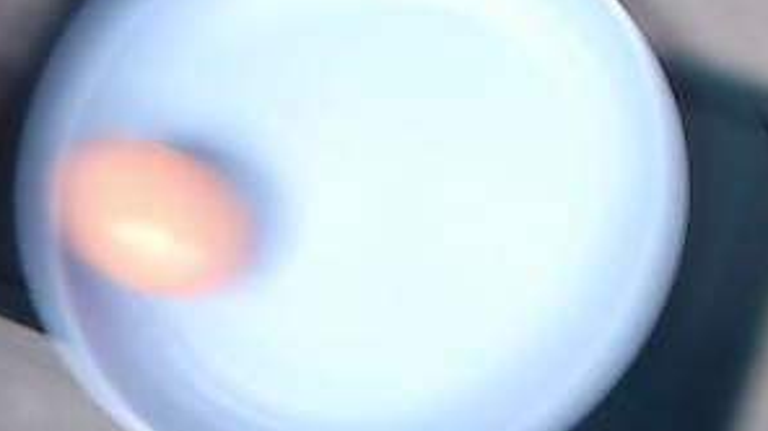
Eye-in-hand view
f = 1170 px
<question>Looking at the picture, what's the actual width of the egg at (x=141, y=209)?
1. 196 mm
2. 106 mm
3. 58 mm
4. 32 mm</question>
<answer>3</answer>
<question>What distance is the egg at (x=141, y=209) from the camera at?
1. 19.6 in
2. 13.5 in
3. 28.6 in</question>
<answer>2</answer>
